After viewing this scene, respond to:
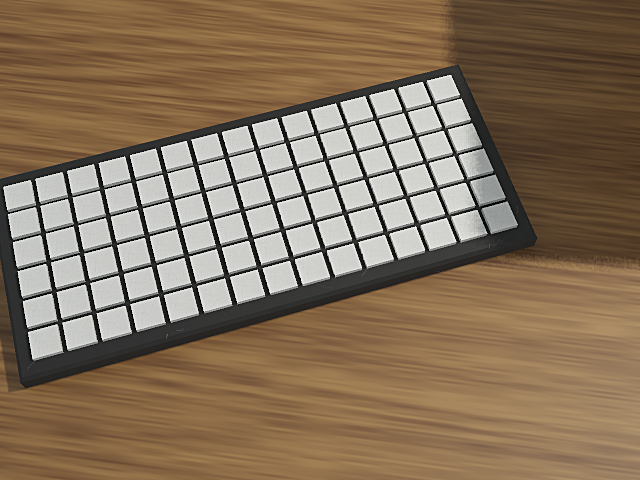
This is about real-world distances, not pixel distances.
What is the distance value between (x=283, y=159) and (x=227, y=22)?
0.13 m

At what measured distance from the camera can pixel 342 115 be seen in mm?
557

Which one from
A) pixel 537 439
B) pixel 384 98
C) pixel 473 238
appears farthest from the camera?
pixel 384 98

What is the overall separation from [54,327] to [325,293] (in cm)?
15.0

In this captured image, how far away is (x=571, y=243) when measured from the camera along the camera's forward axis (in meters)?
0.53

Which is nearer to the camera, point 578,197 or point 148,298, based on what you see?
point 148,298

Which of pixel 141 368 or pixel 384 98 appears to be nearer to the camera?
pixel 141 368

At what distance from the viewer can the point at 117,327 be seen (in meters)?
0.49

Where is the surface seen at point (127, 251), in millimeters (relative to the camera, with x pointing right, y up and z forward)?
(-110, -7, 513)

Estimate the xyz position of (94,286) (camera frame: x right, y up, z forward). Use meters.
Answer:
(-0.126, -0.026, 0.503)

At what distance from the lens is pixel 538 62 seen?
59.2 centimetres

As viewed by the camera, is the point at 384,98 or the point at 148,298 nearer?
the point at 148,298

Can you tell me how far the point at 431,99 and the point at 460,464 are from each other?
0.22 meters

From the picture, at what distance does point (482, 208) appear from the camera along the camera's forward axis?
525 mm

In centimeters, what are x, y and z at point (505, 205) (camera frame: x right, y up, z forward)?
(10.9, 2.0, 52.6)

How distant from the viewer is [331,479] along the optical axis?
47.4cm

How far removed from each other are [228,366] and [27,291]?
0.394ft

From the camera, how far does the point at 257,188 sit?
531 millimetres

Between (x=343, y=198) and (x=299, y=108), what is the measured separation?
0.07 metres

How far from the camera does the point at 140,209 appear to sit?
528 millimetres

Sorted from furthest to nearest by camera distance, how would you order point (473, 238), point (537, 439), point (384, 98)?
point (384, 98) > point (473, 238) > point (537, 439)

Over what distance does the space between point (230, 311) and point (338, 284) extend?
6.2 centimetres

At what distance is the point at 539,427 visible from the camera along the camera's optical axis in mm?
486
